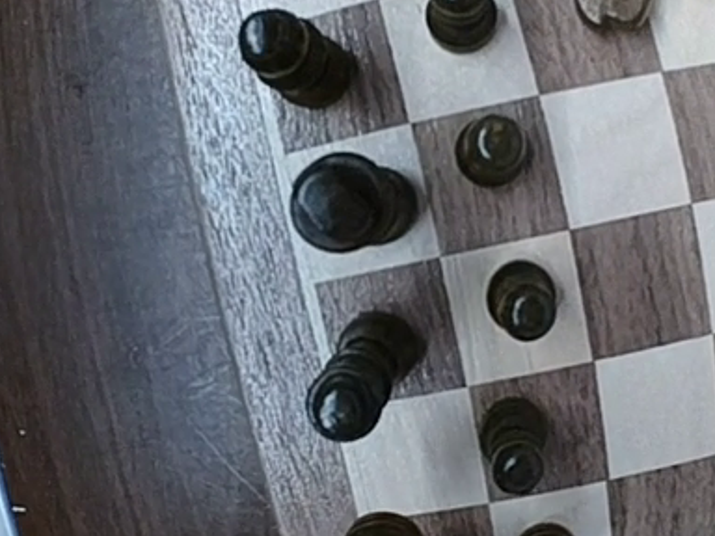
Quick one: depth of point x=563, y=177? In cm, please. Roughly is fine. 13 cm
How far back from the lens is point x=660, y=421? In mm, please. 135 mm
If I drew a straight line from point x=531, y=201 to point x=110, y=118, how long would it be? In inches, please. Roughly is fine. 5 in
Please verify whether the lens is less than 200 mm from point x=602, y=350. yes
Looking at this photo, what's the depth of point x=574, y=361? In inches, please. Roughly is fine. 5 in
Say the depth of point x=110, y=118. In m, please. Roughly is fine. 0.18 m
